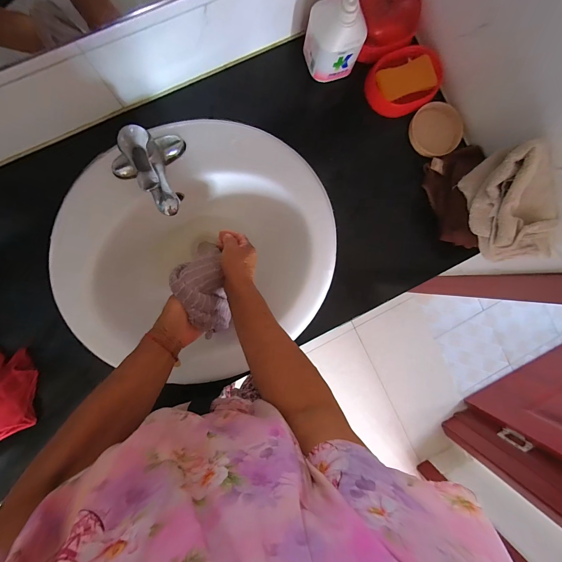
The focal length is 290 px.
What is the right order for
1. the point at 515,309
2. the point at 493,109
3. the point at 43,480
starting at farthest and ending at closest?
1. the point at 515,309
2. the point at 493,109
3. the point at 43,480

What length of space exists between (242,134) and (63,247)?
0.36 m

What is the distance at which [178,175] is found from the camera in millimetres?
512

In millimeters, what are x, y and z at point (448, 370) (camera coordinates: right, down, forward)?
(845, 452, 1444)

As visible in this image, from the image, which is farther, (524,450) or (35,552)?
(524,450)

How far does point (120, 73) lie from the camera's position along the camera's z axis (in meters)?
0.44

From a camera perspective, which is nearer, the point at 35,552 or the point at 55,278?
the point at 35,552

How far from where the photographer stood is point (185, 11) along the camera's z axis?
15.45 inches

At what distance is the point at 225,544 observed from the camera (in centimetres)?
19.1

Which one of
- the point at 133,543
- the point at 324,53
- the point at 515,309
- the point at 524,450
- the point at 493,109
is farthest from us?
the point at 515,309

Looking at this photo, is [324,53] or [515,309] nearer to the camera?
[324,53]

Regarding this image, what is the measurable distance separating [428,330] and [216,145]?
136.4 cm

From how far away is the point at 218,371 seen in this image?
56.3 cm

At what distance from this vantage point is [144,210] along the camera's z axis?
0.50 meters

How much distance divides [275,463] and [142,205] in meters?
0.45

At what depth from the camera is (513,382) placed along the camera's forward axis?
126.8 cm

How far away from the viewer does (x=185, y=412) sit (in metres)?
0.34

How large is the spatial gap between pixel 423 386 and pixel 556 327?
807mm

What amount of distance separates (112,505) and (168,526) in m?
0.05

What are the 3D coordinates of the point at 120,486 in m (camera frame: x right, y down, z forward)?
(-0.123, 0.157, 0.219)

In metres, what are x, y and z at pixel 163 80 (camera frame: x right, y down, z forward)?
(-0.200, -0.341, 0.487)

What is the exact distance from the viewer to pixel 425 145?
1.784 feet

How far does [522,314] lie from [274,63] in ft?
5.45
